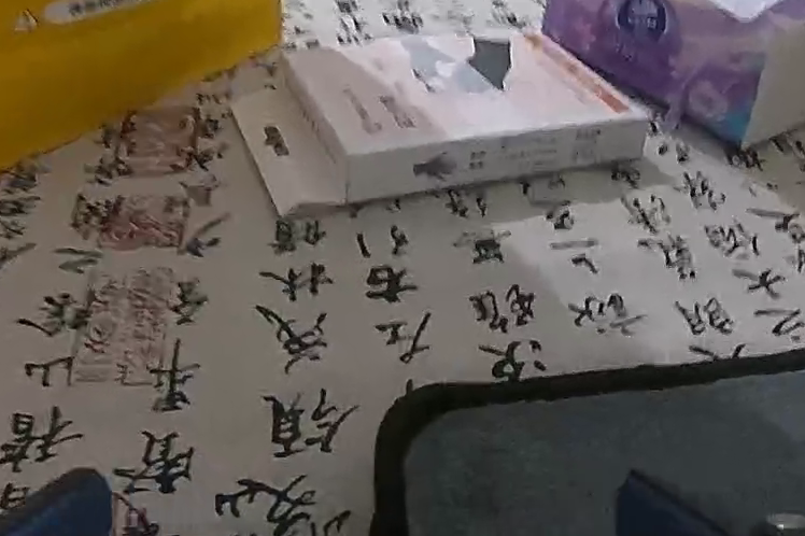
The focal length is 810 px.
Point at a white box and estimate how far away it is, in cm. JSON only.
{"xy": [391, 116], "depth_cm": 30.2}
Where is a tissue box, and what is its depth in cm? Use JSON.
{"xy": [695, 25], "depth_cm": 32.6}
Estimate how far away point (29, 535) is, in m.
0.108
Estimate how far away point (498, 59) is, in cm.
34.7
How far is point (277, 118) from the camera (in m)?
0.333
